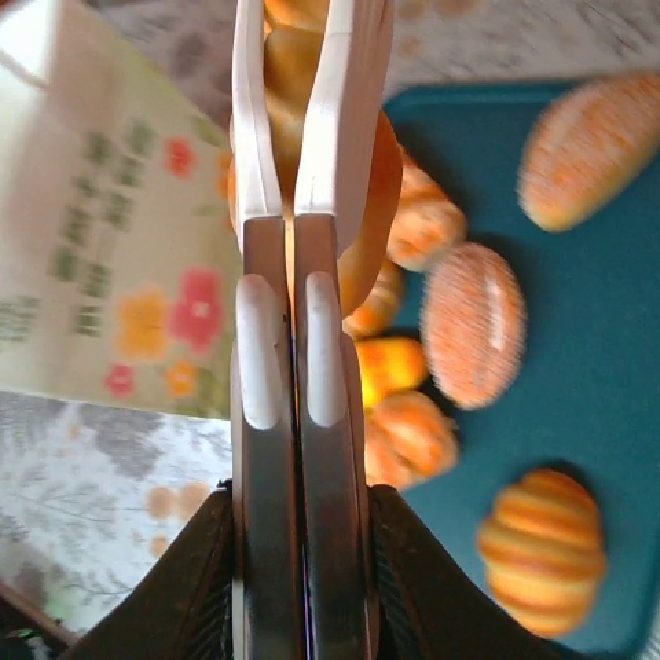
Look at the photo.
The striped round bun at pixel [539, 542] is offset from the bread at pixel [591, 143], in the camera's directions, by 0.044 m to the left, 0.234 m down and 0.026 m back.
In this shot, the vertical image direction of the tray at pixel [624, 292] with respect to the striped round bun is up.
To sit at the horizontal centre of the frame, the tray at pixel [624, 292] should move left.
